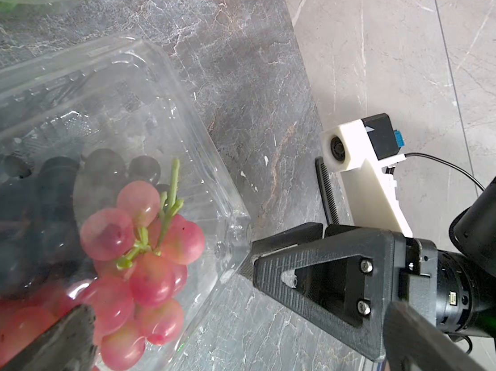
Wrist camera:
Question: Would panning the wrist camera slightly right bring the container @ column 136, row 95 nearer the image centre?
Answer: no

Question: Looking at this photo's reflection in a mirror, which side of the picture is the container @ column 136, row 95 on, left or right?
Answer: right

